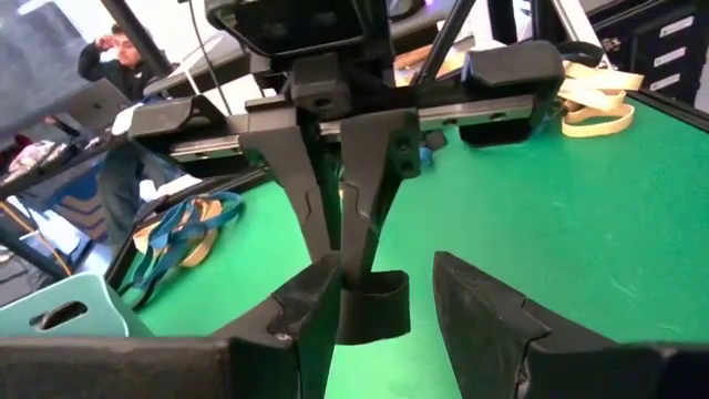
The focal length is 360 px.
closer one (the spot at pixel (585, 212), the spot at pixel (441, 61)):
the spot at pixel (585, 212)
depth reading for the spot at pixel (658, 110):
0.377 metres
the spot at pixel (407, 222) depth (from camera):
0.395 metres
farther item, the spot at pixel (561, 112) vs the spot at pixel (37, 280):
the spot at pixel (37, 280)
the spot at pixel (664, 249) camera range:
0.267 metres
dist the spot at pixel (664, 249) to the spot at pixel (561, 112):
0.199 metres
